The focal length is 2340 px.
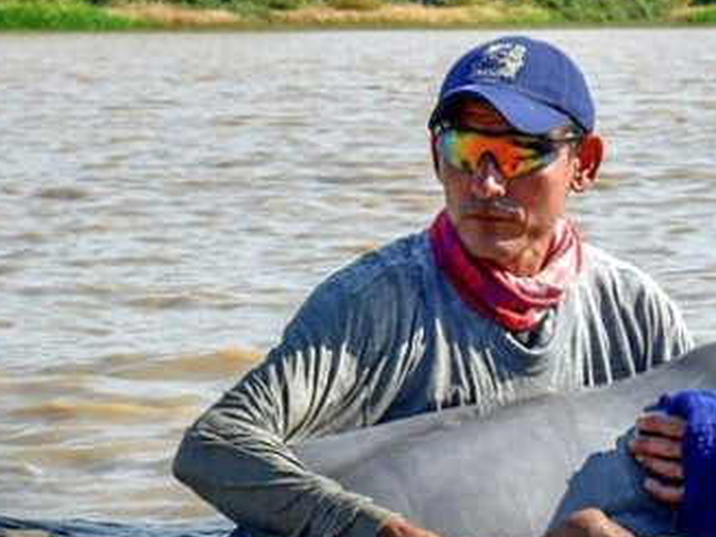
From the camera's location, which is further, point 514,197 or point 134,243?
point 134,243

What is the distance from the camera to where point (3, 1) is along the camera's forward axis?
41980mm

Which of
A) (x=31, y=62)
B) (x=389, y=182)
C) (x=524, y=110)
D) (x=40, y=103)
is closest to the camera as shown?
(x=524, y=110)

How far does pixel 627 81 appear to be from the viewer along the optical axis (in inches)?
952

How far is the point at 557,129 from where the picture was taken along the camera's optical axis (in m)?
4.36

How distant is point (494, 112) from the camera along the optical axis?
4.35 m

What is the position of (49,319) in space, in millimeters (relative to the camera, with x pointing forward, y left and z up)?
(8058, 1049, -173)

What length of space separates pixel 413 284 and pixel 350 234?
578cm

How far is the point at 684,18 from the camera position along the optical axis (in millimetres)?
47789

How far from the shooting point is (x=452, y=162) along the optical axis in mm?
4380

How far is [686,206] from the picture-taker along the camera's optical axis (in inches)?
439

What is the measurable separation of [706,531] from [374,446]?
0.63 metres

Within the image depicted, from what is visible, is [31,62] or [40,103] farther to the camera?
[31,62]

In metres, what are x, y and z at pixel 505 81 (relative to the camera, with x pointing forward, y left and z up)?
(4.35, -0.27, 0.35)

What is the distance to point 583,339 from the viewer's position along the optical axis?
4.54m

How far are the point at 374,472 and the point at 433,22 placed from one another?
4144cm

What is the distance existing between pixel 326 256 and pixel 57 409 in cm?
312

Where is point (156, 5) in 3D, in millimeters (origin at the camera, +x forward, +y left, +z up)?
(43783, 3762, 4907)

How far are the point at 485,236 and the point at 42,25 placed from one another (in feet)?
123

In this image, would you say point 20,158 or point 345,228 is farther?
point 20,158

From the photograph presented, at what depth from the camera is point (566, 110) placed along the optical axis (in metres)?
4.38

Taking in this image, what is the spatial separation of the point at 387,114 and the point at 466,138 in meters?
14.1

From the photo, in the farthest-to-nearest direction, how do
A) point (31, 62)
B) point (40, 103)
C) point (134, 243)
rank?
point (31, 62) > point (40, 103) > point (134, 243)
